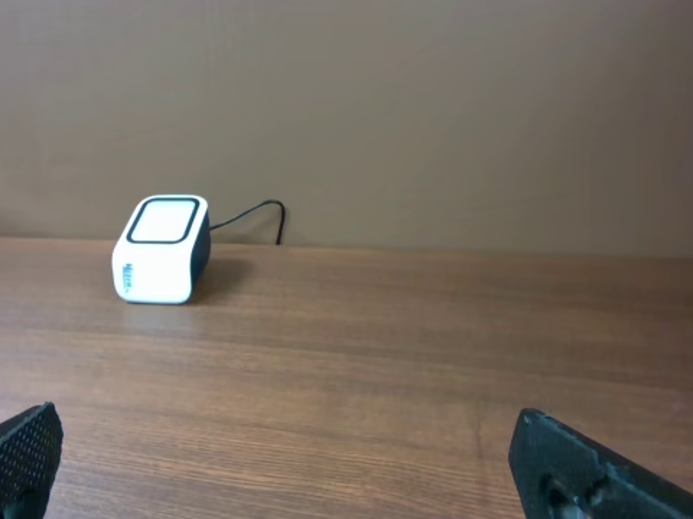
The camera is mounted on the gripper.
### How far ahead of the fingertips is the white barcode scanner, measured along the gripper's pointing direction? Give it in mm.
Still 376 millimeters.

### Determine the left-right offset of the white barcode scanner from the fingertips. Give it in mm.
Best guess: 134 millimeters left.

